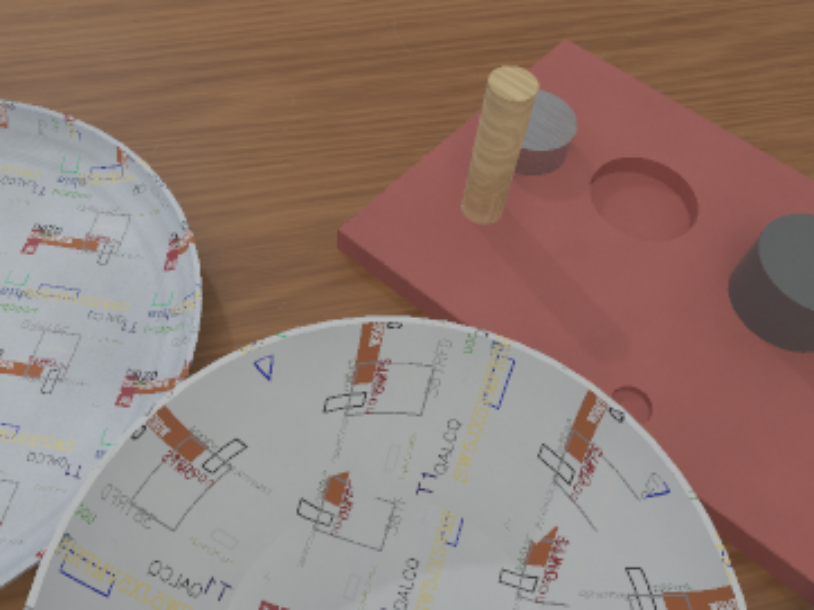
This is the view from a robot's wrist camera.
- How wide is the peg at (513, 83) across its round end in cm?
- approximately 1.7 cm
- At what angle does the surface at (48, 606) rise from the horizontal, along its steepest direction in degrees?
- approximately 75°
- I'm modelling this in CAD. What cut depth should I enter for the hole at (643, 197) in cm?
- approximately 0.9 cm
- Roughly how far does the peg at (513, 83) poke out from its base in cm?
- approximately 6.3 cm
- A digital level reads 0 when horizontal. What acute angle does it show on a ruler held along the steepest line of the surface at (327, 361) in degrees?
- approximately 67°
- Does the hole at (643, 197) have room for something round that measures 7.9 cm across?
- no
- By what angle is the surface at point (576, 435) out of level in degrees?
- approximately 64°
